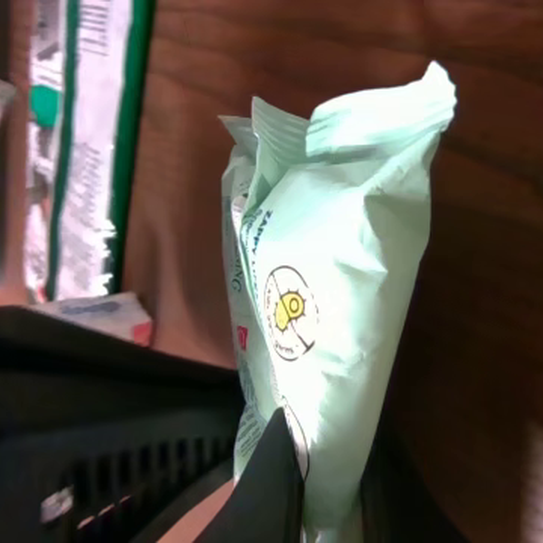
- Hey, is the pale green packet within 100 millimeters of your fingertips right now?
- yep
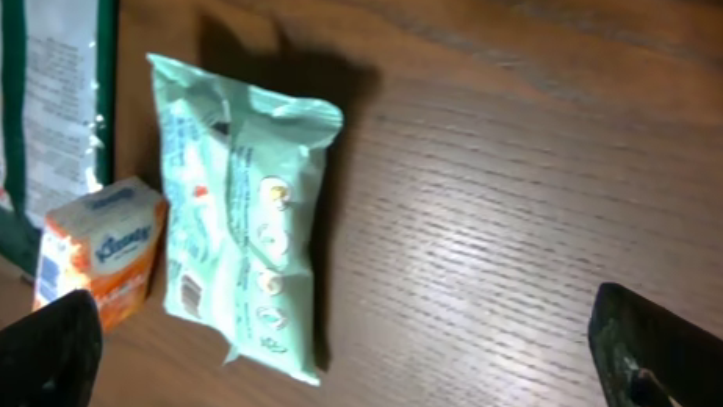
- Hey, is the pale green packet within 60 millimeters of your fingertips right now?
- nope
